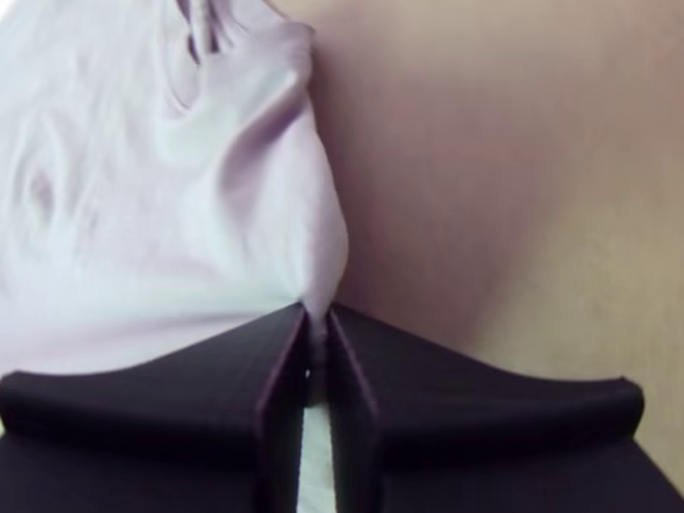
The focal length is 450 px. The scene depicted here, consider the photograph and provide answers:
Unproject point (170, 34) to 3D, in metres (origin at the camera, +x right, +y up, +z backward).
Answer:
(-0.100, 0.127, -0.227)

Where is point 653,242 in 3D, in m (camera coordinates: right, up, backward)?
(0.110, 0.001, -0.133)

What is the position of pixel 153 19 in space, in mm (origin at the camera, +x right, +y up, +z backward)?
(-120, 148, -240)

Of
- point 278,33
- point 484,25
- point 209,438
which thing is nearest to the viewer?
point 209,438

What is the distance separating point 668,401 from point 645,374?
0.016 m

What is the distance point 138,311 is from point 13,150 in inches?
8.57

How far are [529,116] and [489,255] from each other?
55 mm

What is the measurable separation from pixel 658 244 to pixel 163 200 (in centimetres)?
21.1

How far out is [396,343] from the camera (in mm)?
76

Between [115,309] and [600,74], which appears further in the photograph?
[115,309]

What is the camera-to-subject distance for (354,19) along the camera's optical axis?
0.187 m

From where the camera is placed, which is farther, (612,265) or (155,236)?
(155,236)

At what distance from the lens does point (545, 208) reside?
0.491 ft

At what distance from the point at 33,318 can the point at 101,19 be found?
0.729ft

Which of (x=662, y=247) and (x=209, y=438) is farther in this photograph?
(x=662, y=247)

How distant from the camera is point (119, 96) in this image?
242mm

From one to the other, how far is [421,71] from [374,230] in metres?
0.069

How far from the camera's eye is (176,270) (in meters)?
0.194

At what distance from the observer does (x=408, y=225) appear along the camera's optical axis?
0.168 meters

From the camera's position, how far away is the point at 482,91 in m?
0.162

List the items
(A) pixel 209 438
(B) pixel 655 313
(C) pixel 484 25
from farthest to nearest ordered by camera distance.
(C) pixel 484 25
(B) pixel 655 313
(A) pixel 209 438

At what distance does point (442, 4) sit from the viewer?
17.2cm

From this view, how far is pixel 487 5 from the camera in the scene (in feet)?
0.539
